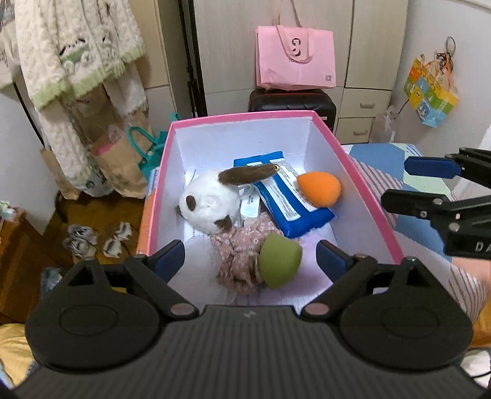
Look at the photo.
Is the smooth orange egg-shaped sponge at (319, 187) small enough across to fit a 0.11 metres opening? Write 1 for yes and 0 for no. 1
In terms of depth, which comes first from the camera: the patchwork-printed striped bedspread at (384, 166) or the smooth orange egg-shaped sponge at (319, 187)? That would be the smooth orange egg-shaped sponge.
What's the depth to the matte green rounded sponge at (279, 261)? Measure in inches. Maybe 7.9 inches.
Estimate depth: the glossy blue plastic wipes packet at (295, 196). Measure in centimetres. Maybe 27.1 centimetres.
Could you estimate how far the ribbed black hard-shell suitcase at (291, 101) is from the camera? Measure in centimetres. Approximately 84.3 centimetres.
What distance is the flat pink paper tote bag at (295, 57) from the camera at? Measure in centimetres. The camera is 77.5 centimetres from the flat pink paper tote bag at (295, 57).
